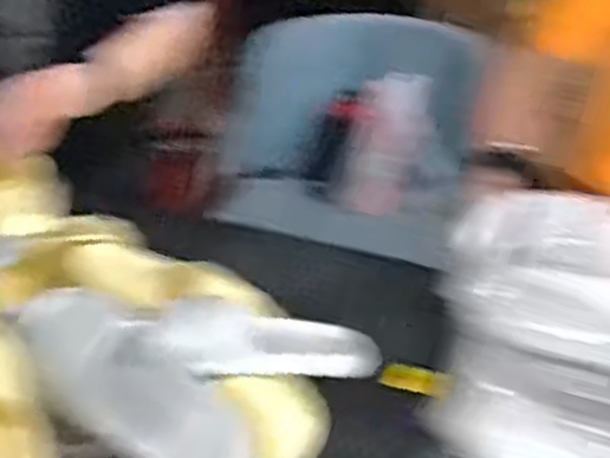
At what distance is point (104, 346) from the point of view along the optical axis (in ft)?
2.652

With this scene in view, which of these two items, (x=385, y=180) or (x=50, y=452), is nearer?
(x=50, y=452)

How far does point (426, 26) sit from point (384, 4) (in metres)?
0.754

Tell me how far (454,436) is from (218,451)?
0.840ft

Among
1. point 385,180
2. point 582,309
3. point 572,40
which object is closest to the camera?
point 582,309

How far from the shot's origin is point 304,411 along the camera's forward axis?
34.31 inches

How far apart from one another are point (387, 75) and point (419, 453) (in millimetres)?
1000

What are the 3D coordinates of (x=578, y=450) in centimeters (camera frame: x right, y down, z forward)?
(27.1, 22.2, 88.7)

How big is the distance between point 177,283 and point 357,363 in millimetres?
223

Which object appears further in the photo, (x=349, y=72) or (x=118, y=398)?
(x=349, y=72)

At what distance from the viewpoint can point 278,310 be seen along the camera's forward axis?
1.067 meters

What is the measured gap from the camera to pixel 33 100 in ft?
3.337

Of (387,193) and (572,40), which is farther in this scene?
(387,193)

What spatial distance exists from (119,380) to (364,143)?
103.6cm

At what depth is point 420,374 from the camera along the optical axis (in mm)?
985

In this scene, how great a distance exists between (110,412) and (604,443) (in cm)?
48.5

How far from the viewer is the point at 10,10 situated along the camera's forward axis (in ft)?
3.844

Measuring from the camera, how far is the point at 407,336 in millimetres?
1159

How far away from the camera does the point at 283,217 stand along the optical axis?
1.785m

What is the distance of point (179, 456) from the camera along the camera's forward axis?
2.667 feet

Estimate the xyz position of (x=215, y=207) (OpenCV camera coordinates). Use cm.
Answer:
(-19.1, -4.3, 185.9)

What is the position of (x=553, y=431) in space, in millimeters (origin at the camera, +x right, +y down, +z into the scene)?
(248, 205, 893)

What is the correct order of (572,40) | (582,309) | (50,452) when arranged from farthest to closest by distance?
(572,40)
(582,309)
(50,452)
